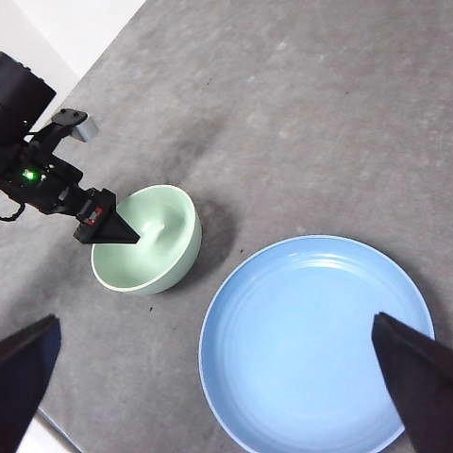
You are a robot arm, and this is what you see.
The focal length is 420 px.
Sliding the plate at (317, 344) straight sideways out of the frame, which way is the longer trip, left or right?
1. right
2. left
2
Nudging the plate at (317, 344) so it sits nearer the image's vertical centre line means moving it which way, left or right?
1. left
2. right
1
